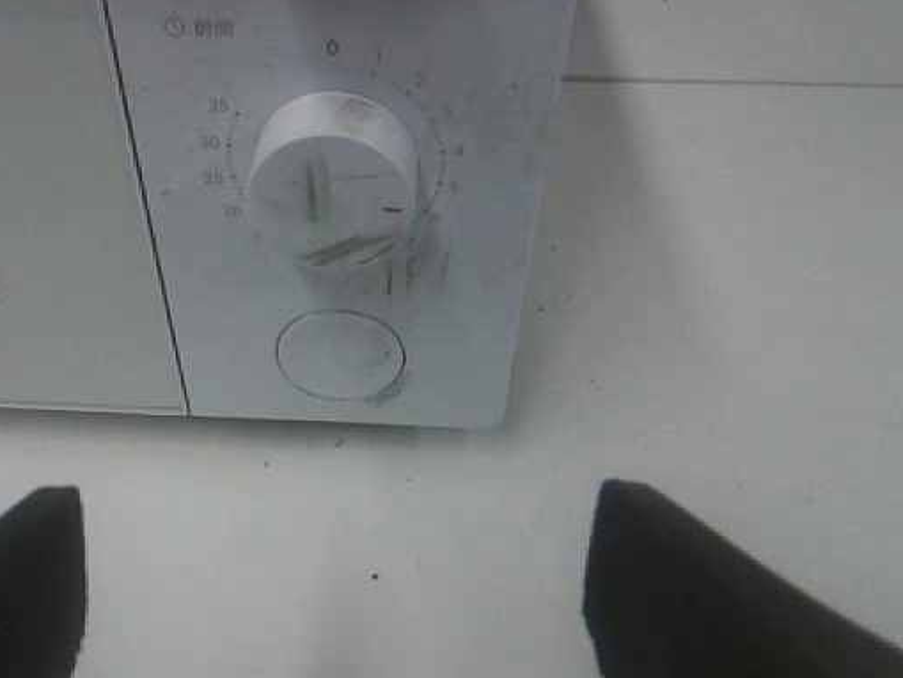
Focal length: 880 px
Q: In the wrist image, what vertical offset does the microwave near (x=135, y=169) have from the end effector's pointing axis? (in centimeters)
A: 3.1 cm up
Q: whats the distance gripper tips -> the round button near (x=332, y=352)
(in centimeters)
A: about 12.3 cm
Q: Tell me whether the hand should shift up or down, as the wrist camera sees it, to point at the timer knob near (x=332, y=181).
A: up
